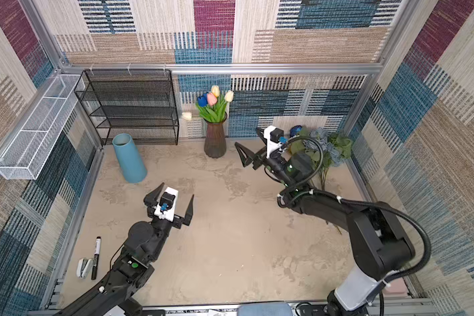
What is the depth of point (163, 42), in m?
0.906
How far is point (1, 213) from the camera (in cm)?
68.1
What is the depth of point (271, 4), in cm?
81.7
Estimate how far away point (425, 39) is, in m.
0.788
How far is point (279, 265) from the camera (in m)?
0.858
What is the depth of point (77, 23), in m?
0.844
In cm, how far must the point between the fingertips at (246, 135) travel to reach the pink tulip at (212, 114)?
23.4
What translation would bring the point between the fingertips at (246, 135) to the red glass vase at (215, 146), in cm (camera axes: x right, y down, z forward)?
-9.5, 1.4, 32.4
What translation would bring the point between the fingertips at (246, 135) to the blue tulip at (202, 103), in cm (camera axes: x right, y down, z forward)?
-14.7, -13.9, 14.5
